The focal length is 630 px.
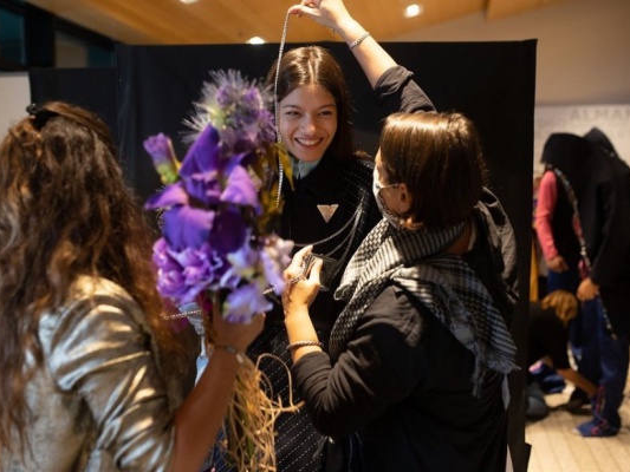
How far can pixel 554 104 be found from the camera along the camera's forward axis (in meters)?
5.54

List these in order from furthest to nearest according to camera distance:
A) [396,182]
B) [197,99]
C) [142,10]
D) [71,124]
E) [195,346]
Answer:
[142,10], [197,99], [195,346], [396,182], [71,124]

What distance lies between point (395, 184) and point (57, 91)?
1.80 m

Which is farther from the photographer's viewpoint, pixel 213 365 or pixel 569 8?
pixel 569 8

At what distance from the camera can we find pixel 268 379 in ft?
4.32

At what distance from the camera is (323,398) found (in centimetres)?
105

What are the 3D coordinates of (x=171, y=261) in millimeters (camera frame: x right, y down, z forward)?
(-185, 33, 810)

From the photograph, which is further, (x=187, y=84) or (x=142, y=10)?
(x=142, y=10)

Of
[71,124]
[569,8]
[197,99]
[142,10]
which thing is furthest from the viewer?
[569,8]

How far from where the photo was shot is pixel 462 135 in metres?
1.02

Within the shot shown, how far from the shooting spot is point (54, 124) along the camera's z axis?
0.87m

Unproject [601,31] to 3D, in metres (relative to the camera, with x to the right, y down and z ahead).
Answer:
(2.51, -1.80, 5.49)

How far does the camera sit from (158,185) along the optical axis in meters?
2.14

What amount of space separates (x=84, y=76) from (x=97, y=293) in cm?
180

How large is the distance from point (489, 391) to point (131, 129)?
1.52m

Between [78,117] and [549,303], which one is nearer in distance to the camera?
[78,117]

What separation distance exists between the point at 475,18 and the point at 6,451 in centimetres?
558

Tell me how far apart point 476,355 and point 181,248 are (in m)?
0.53

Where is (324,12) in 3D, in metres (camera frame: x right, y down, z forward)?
(0.02, -0.55, 1.54)

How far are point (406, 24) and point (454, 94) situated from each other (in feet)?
10.1

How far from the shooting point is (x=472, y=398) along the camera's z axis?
108 centimetres

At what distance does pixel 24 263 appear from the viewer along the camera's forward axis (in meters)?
0.84

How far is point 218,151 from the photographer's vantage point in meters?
0.80
